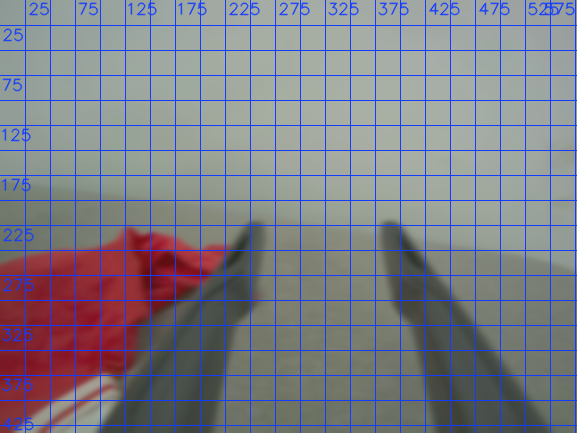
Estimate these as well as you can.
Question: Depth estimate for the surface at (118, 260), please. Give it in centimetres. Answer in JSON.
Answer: {"answer_cm": 24.1}

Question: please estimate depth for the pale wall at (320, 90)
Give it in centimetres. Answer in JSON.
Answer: {"answer_cm": 48.9}

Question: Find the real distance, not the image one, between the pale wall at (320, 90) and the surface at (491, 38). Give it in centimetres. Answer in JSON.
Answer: {"answer_cm": 26.8}

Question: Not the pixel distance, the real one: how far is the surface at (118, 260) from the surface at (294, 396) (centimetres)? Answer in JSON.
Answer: {"answer_cm": 16.8}

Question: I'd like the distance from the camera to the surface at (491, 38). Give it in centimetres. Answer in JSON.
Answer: {"answer_cm": 39.1}

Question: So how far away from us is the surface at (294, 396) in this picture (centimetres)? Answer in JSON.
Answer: {"answer_cm": 18.9}

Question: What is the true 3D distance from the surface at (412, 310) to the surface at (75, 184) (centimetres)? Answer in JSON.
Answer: {"answer_cm": 85.1}

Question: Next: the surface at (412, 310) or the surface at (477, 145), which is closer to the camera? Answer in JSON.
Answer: {"answer": "surface at (412, 310)"}

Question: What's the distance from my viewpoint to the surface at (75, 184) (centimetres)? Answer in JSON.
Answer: {"answer_cm": 73.0}

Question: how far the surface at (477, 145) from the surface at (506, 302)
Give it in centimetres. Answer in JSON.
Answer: {"answer_cm": 29.6}

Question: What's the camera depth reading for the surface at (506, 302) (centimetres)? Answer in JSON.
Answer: {"answer_cm": 27.2}

